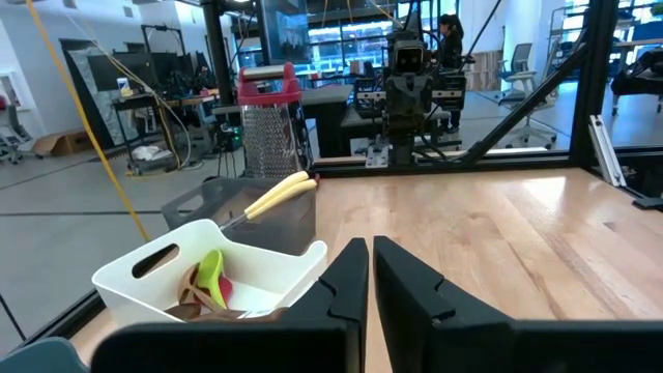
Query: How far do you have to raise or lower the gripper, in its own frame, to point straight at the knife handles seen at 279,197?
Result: down 0.124 metres
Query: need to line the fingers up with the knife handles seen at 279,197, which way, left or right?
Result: left
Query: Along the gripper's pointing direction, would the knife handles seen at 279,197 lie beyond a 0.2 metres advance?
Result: yes
